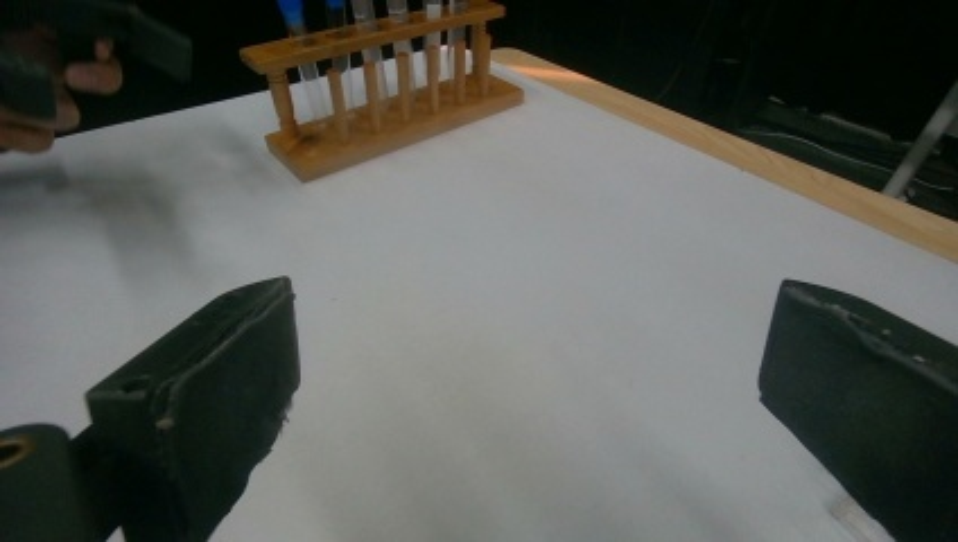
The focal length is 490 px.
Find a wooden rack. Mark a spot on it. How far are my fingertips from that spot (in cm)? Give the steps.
Where the fingertips would meet: at (516, 298), depth ≈ 11.2 cm
Wooden rack: at (321, 145), depth ≈ 40.1 cm
Forward = object depth - fingertip depth = 40.1 - 11.2 = 28.9 cm
Right of the fingertips ≈ -13.6 cm
Down from the fingertips ≈ -10.8 cm
Straight-line distance = √(forward² + right² + down²) = √(28.9² + (-13.6)² + (-10.8)²) = 33.7 cm
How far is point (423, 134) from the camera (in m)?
0.43
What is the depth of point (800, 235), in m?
0.34
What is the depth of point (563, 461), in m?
0.22
